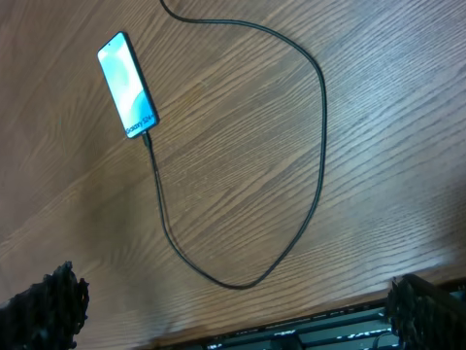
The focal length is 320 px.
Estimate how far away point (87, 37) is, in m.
0.544
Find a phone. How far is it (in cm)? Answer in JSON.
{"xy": [116, 54], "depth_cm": 50.5}
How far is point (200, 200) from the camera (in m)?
0.488
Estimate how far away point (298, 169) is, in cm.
40.2
